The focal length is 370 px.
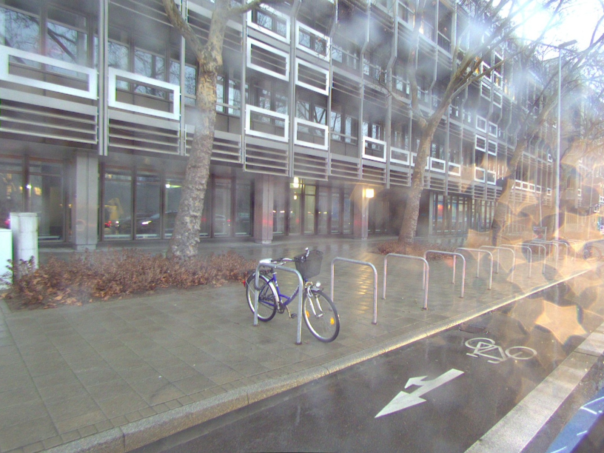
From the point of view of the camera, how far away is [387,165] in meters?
21.1

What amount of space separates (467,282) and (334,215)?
19883mm

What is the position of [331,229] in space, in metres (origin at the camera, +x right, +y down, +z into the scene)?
(1.88, 0.20, 24.16)

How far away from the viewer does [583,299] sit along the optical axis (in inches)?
301

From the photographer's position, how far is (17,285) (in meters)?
5.71

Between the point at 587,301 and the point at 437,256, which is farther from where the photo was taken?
the point at 437,256

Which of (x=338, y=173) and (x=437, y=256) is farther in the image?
(x=338, y=173)

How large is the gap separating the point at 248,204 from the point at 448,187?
14.0 metres

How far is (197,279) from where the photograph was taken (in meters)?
7.50

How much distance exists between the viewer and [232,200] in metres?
19.0

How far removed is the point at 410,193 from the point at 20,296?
44.0 feet

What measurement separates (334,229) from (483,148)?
14.0 metres

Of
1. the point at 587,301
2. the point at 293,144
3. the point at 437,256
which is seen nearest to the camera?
the point at 587,301

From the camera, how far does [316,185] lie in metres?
23.3

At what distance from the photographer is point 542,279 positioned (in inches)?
402

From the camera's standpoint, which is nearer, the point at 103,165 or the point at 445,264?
the point at 445,264

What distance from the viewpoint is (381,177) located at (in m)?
22.4

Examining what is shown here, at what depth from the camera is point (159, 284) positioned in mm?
7090

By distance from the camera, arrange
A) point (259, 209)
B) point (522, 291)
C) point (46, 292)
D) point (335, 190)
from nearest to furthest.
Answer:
point (46, 292) < point (522, 291) < point (259, 209) < point (335, 190)

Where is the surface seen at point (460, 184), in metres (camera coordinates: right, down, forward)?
(11.76, -3.00, 28.15)

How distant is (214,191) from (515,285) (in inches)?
521

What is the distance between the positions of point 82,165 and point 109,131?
4.38 ft

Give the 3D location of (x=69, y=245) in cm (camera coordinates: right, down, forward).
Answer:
(-797, 62, 1262)
